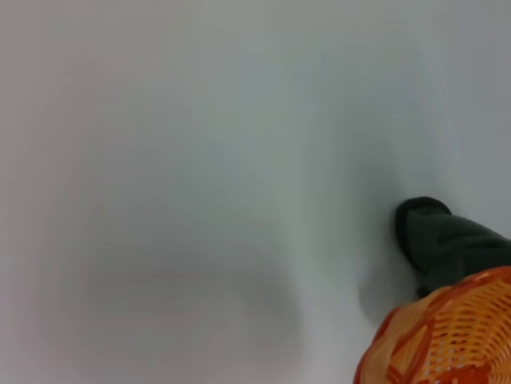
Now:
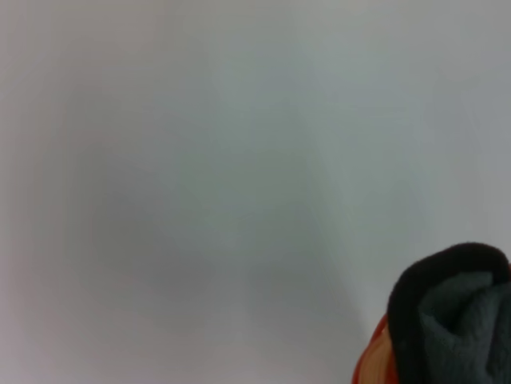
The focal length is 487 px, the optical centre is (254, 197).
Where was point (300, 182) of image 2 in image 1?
[271, 191]
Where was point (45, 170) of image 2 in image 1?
[16, 190]
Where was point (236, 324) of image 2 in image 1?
[212, 334]
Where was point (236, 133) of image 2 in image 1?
[205, 145]
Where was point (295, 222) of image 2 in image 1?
[267, 231]
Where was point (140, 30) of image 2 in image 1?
[105, 48]
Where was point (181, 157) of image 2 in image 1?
[151, 171]
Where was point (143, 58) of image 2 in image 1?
[109, 76]
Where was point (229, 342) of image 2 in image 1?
[206, 353]
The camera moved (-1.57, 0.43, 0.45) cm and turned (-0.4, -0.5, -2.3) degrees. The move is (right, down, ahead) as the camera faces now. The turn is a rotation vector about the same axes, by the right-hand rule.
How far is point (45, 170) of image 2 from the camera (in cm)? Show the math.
Same point in image 1: (16, 190)
Lens distortion: small
With the camera's turn undone = (16, 190) rotated by (0.4, 0.5, 2.3) degrees = (22, 177)
Disparity in x = 22 − 45 = -23 px
Pixels from centre = 22 − 254 = -232 px
Depth = (focal length × move right − pixels from centre × move ahead) / disparity = (487 × (-1.57) − (-232) × 0.45) / (-23) = (-764.59 − (-104.4)) / (-23) = -660.19 / (-23) = 28.7 cm
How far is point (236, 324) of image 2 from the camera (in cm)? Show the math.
Same point in image 1: (212, 334)
Lens distortion: small
With the camera's turn undone = (212, 334) rotated by (0.4, 0.5, 2.3) degrees = (211, 329)
Disparity in x = 211 − 236 = -25 px
Pixels from centre = 211 − 254 = -43 px
Depth = (focal length × move right − pixels from centre × move ahead) / disparity = (487 × (-1.57) − (-43) × 0.45) / (-25) = (-764.59 − (-19.35)) / (-25) = -745.24 / (-25) = 29.8 cm
